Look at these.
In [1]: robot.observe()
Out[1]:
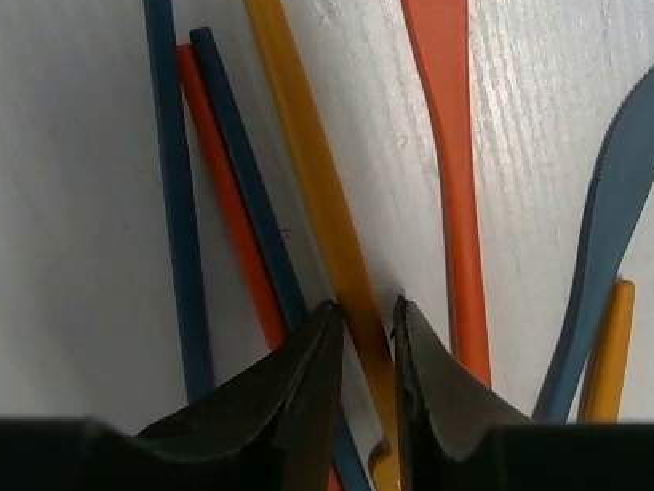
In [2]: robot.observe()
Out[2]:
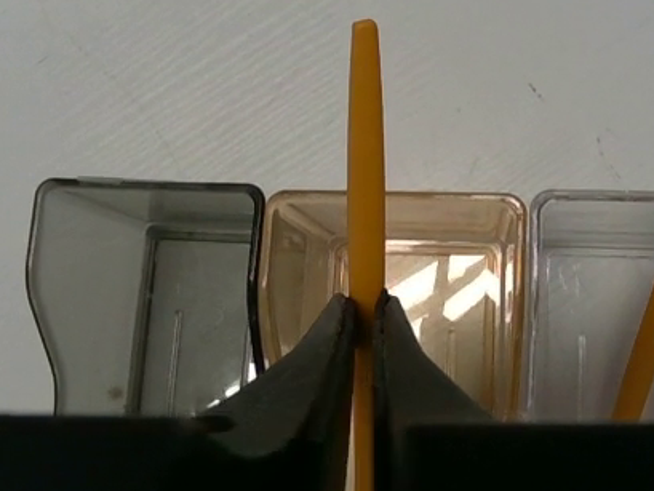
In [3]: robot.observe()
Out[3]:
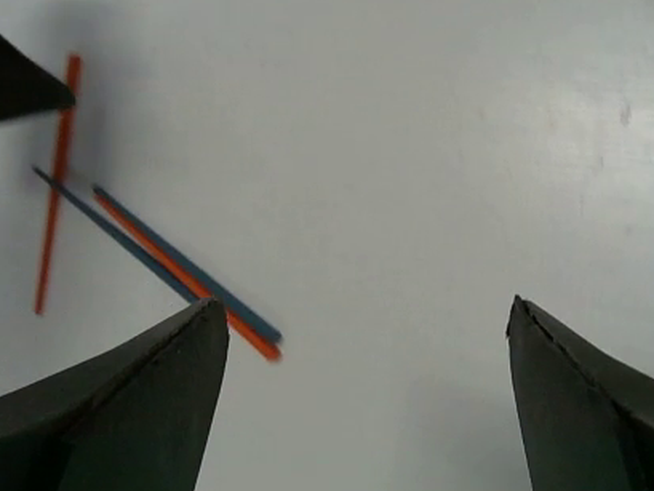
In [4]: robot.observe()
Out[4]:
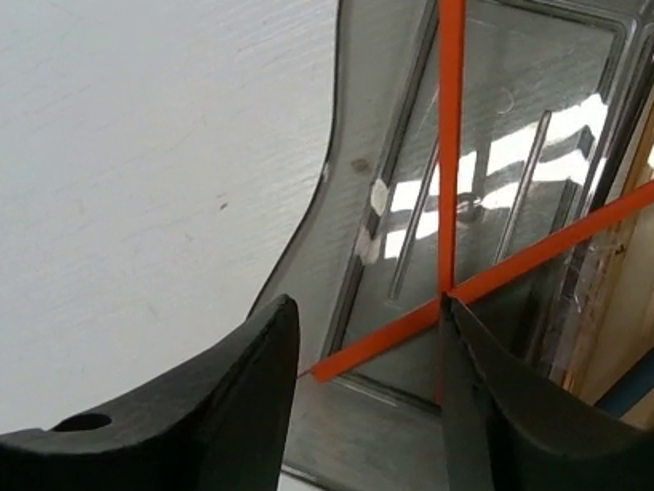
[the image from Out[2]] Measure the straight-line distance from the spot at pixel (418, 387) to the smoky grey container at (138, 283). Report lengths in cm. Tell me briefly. That's roughly 20.9 cm.
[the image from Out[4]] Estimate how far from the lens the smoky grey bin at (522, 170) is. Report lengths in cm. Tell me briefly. That's 20.5 cm.
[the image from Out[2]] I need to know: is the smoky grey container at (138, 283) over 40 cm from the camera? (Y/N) N
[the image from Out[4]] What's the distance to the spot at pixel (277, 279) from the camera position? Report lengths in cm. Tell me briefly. 18.3 cm from the camera.
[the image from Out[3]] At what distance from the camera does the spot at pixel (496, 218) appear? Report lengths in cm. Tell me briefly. Depth: 27.8 cm.
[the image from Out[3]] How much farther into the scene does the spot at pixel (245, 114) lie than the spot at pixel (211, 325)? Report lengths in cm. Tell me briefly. I'd say 23.0 cm.
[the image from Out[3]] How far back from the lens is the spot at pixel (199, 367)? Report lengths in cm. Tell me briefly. Somewhere near 13.1 cm.
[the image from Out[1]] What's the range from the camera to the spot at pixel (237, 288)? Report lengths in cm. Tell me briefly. The spot at pixel (237, 288) sits about 14.7 cm away.
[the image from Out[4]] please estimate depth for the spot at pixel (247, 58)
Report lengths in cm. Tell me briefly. Approximately 23.9 cm.
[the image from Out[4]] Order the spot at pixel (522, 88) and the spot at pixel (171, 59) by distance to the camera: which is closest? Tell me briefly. Looks like the spot at pixel (522, 88).
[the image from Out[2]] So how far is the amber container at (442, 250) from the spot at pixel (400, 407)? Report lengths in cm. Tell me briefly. Looks like 17.1 cm.
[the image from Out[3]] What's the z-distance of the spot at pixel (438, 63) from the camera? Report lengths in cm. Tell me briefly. Around 29.9 cm.
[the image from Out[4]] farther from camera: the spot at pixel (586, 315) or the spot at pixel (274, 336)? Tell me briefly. The spot at pixel (586, 315) is deeper.
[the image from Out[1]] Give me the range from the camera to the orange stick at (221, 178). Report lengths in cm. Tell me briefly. That's 13.6 cm.
